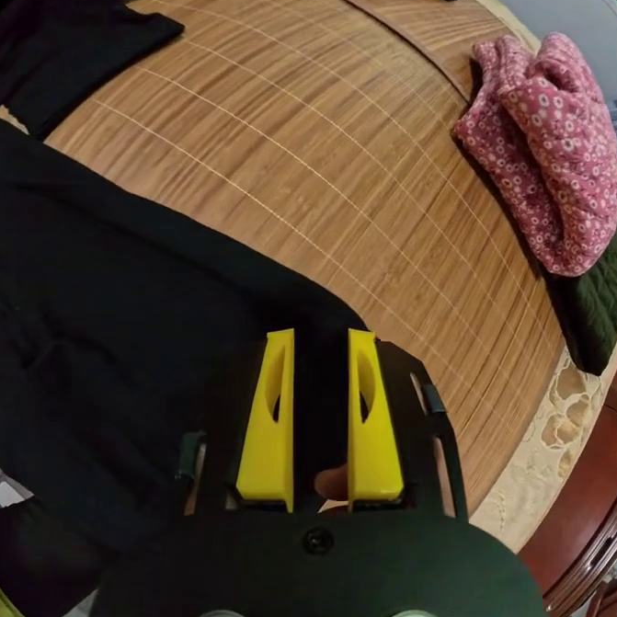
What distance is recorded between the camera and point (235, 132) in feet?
0.731

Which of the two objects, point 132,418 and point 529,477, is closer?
point 132,418

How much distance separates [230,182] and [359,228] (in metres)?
0.135

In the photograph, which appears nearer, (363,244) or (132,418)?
(132,418)

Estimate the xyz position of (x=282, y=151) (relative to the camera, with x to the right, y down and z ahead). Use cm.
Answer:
(-2.7, -15.9, 23.5)

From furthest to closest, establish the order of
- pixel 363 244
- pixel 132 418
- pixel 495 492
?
pixel 495 492 → pixel 363 244 → pixel 132 418

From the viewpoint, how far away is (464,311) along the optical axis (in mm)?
306

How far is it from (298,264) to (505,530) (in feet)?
2.477

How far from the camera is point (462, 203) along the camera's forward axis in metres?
0.296

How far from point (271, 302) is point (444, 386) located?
0.829 ft

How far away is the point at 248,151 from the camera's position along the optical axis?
8.94 inches

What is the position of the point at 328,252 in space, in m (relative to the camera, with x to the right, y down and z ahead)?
(0.020, -0.056, 0.252)

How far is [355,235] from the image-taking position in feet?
0.848

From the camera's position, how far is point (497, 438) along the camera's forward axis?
1.139ft

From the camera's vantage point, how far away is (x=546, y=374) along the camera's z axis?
1.244ft

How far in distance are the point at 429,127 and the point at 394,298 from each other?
243 millimetres

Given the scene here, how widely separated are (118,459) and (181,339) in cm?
15.2

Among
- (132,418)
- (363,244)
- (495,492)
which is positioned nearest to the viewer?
(132,418)

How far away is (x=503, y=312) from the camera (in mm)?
331

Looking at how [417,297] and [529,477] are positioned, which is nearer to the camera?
[417,297]

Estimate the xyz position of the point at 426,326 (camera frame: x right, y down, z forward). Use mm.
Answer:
(142, 20, 288)

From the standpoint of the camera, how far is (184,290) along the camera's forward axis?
0.217 meters
